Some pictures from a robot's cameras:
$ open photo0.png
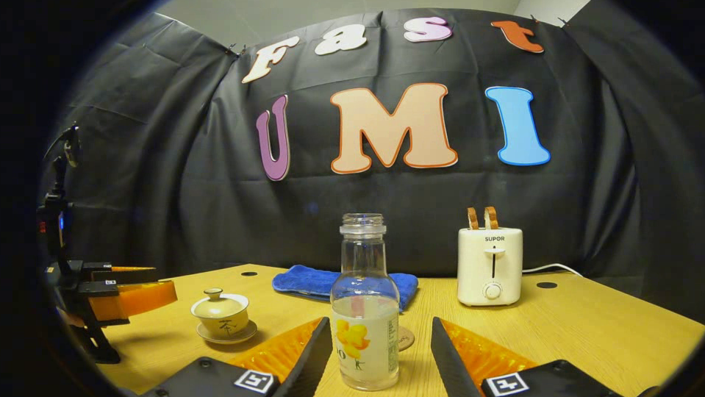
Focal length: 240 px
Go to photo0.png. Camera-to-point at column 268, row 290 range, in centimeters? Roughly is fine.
Approximately 52 cm
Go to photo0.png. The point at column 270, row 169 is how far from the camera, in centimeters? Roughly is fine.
Approximately 83 cm
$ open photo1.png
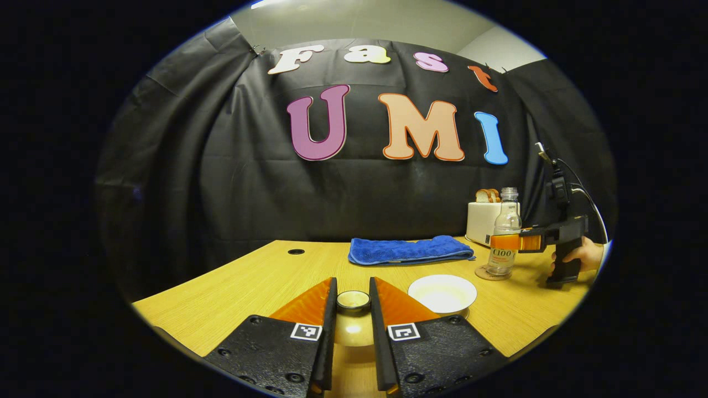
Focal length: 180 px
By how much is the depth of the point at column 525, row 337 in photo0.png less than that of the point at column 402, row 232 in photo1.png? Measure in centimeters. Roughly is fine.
42 cm
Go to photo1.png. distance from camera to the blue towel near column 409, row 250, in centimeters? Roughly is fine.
Approximately 41 cm
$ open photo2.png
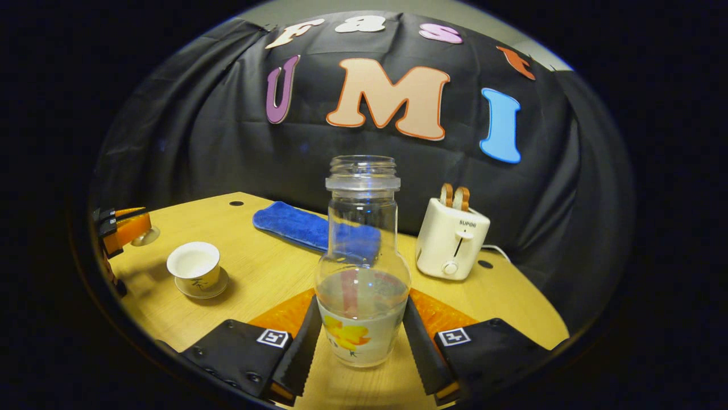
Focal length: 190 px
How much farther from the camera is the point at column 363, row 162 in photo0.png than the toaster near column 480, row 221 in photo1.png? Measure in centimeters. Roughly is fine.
20 cm
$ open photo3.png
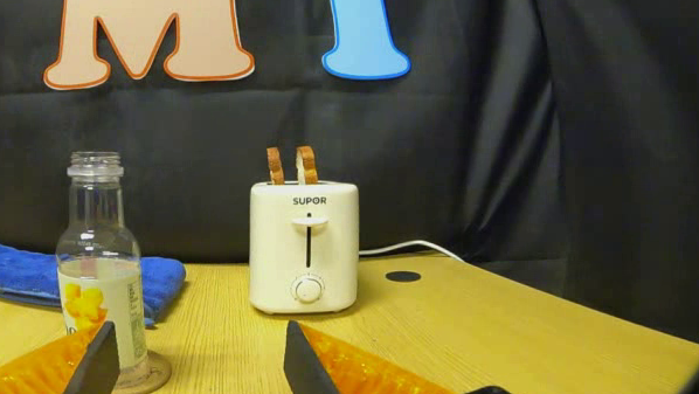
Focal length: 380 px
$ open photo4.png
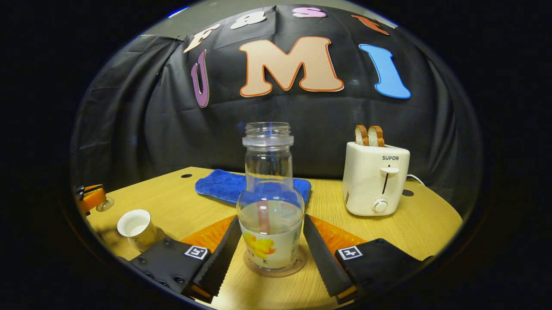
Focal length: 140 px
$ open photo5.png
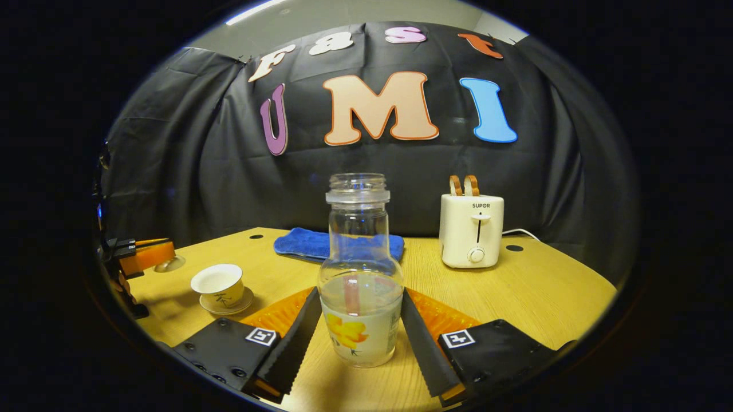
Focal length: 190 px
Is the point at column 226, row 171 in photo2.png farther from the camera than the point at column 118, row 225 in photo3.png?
Yes
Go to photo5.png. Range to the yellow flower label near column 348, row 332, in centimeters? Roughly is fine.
Approximately 10 cm
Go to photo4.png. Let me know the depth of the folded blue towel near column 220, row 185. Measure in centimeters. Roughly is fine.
Approximately 35 cm
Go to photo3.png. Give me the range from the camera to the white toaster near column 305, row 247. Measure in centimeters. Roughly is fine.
Approximately 39 cm
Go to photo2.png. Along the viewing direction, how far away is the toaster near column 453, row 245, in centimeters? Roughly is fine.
Approximately 31 cm
